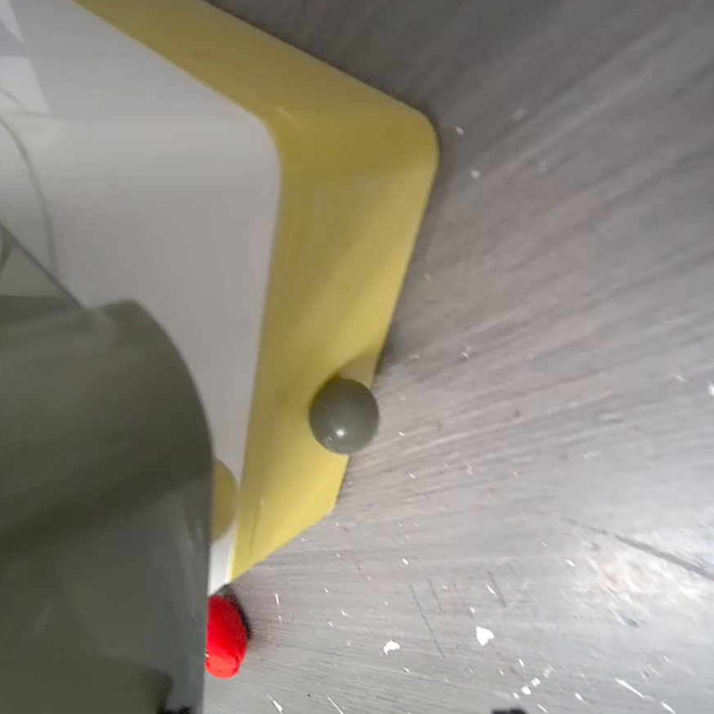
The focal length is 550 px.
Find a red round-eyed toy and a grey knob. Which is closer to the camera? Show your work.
Red round-eyed toy: at (224, 635), depth ≈ 43.7 cm
Grey knob: at (346, 416), depth ≈ 21.2 cm
Depths: 21.2 < 43.7
Closer to the camera: grey knob
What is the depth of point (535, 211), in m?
0.176
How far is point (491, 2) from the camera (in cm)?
16.4
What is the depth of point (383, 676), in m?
0.343
